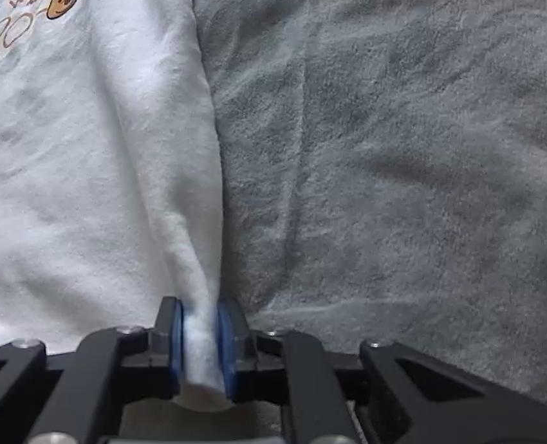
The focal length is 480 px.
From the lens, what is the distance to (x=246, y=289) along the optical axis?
164 mm

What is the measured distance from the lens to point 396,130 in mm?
158

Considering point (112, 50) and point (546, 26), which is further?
point (112, 50)

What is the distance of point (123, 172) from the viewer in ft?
0.677

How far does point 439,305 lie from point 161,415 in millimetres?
95

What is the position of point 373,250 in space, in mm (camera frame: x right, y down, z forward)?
(32, 9, 149)

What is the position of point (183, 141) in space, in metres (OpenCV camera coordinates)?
(-0.032, -0.029, 0.169)

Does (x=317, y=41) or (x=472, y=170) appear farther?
(x=317, y=41)

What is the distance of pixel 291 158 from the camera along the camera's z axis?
174 millimetres

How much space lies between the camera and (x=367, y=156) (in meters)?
0.161

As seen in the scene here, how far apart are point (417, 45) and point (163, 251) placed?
117 millimetres

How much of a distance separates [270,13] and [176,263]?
123mm

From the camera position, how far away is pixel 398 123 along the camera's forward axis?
15.9cm

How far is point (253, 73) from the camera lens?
0.641ft

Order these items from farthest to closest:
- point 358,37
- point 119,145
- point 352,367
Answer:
1. point 119,145
2. point 358,37
3. point 352,367

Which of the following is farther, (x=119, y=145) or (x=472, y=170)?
(x=119, y=145)

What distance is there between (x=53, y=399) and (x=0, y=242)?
0.201 m

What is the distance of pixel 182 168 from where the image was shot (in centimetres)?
16.3

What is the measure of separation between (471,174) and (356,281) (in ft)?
0.162

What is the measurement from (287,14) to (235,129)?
0.060 m

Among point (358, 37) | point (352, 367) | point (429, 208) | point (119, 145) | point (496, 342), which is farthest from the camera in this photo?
point (119, 145)

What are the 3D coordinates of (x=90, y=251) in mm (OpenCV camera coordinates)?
(-79, 14, 198)

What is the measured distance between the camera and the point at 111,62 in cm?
21.9
